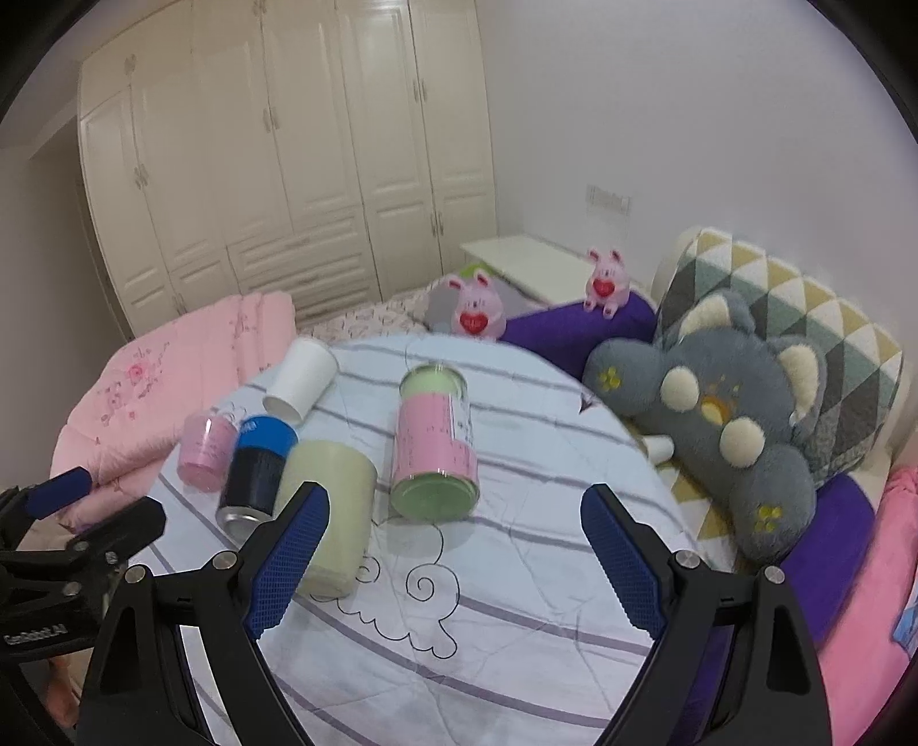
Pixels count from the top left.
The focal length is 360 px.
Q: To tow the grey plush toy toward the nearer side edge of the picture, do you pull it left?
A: no
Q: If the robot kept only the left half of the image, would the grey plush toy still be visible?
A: no
